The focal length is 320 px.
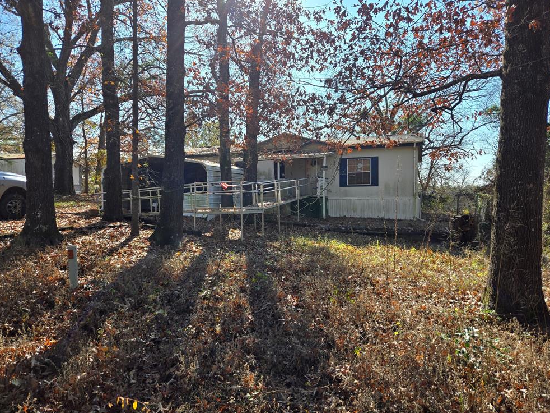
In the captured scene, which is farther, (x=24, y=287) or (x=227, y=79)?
(x=227, y=79)

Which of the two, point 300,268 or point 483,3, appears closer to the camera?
point 483,3

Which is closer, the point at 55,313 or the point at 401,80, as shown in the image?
the point at 55,313

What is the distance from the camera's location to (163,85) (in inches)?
393

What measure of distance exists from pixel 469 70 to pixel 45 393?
7997 millimetres

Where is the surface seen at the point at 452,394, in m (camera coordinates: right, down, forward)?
(1.60, 1.70, 2.92)

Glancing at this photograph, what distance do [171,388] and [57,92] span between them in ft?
46.1

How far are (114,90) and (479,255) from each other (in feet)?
36.3

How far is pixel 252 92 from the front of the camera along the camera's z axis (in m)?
10.4

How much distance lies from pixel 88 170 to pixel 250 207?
21.9 meters

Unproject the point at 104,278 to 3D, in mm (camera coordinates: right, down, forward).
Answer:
(-2656, 1119, 5039)

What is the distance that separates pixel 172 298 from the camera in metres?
4.74

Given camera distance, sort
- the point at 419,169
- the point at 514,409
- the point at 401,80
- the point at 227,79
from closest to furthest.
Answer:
1. the point at 514,409
2. the point at 401,80
3. the point at 227,79
4. the point at 419,169

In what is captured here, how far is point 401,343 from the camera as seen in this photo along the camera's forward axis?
3.60m

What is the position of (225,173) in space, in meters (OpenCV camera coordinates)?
(-1.99, -1.35, 13.07)

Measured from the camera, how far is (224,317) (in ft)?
13.9

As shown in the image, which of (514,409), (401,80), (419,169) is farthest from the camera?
(419,169)

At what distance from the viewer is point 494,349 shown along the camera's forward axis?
11.2 feet

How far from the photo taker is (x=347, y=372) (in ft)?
10.8

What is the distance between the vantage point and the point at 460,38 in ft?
17.3

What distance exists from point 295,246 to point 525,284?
5.05 metres

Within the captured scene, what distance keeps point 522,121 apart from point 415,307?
2.82 metres

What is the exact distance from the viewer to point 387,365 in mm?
3294
